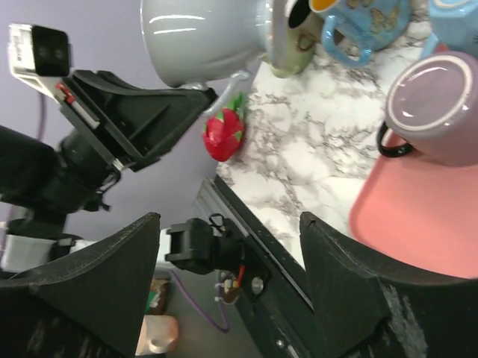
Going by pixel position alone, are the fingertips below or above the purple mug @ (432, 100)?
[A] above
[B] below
B

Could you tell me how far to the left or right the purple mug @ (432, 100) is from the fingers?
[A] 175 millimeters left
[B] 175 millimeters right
B

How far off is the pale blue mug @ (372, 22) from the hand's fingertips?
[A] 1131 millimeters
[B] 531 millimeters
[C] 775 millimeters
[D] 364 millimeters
D

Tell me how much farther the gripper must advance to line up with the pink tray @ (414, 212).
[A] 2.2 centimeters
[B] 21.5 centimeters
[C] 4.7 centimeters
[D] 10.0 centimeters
D

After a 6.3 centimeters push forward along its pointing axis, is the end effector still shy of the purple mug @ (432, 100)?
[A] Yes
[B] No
A

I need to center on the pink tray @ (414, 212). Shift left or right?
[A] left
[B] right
B

